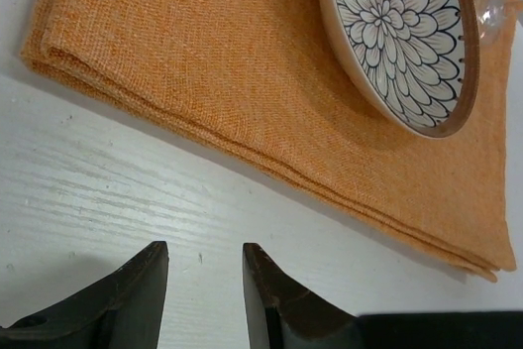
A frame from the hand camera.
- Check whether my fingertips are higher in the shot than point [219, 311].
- Yes.
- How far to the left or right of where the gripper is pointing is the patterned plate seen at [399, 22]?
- My estimate is 15.0 centimeters right.
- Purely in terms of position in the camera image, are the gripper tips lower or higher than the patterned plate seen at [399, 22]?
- In the camera image, the gripper tips appear lower than the patterned plate seen at [399, 22].
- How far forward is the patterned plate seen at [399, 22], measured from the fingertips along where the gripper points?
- About 23.6 centimeters.
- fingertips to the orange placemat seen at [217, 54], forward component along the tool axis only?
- That'd be 11.3 centimeters.
